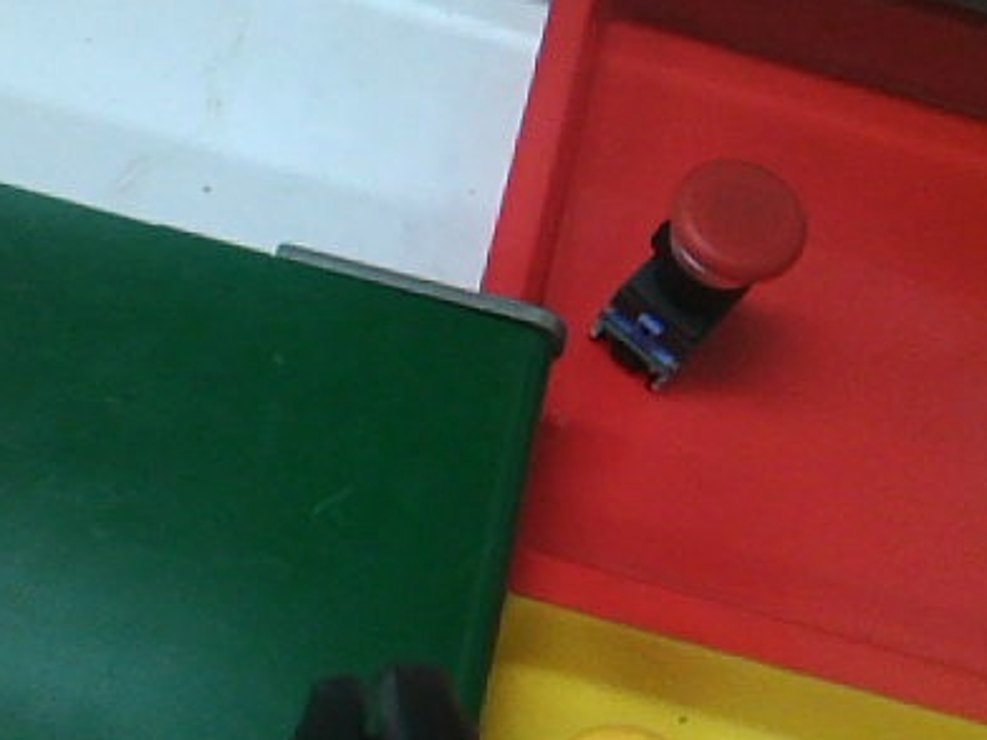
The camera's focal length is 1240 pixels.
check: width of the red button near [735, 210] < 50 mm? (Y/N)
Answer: Y
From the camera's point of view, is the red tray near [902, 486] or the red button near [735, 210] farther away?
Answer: The red tray
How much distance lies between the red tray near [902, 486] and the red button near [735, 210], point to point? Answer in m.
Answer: Around 0.120 m
